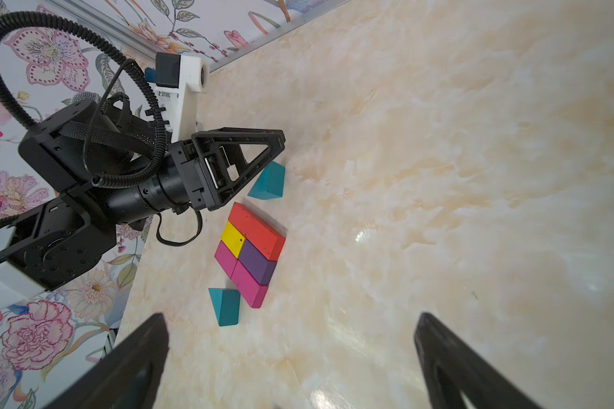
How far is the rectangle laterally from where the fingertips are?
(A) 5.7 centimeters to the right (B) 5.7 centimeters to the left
B
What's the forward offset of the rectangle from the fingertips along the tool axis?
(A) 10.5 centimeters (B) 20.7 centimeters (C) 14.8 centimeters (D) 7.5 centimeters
B
